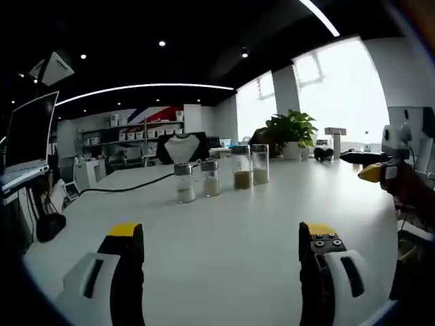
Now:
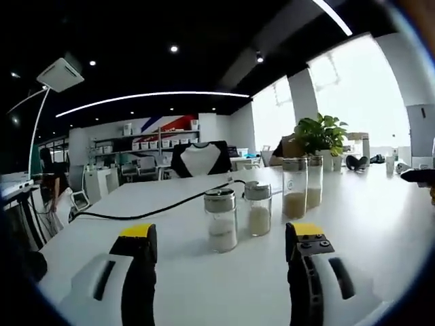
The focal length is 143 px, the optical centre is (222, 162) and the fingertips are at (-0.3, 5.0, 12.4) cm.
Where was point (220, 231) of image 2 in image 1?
[182, 188]
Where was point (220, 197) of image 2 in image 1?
[183, 165]
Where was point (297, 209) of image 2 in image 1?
[244, 182]
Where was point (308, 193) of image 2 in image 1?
[254, 172]
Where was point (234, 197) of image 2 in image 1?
[191, 166]
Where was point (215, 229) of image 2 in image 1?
[180, 186]
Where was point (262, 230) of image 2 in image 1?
[214, 192]
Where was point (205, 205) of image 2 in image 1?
[175, 172]
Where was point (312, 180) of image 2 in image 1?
[259, 163]
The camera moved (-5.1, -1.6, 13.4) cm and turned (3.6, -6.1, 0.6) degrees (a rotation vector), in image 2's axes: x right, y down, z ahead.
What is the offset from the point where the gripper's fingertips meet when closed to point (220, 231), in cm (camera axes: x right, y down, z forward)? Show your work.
In image 1: (182, 188)
Lens distortion: too large to triangulate
Depth by eye ≈ 17.6 cm
Right of the camera ≈ -0.2 cm
Down from the camera ≈ 9.3 cm
Offset = (right, down, depth) − fingertips = (-0.2, 9.3, 17.6) − (-0.3, 5.0, 12.4) = (0.1, 4.3, 5.2) cm
Is that point where the fingertips would close? no
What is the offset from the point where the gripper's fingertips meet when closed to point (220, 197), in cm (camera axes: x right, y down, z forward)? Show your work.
In image 1: (183, 165)
Lens distortion: small
With the camera's turn undone = (183, 165) rotated by (-3.6, 6.1, -0.6) degrees = (199, 174)
Disparity in y = 174 − 197 = -23 px
Pixels from centre = 174 − 162 = 12 px
Depth = (focal length × move down − pixels from centre × move ahead) / disparity = (143 × (-1.6) − 12 × 13.4) / (-23) = (-228.8 − 160.8) / (-23) = -389.6 / (-23) = 16.9 cm
Right of the camera = (x − centre x) × depth / focal length = (220 − 222) × 16.9 / 143 = -0.2 cm
Down from the camera = (y − centre y) × depth / focal length = (197 − 162) × 16.9 / 143 = 4.1 cm
Offset = (right, down, depth) − fingertips = (-0.2, 4.1, 16.9) − (-0.3, 5.0, 12.4) = (0.1, -0.9, 4.5) cm
Is that point where the fingertips would close? no
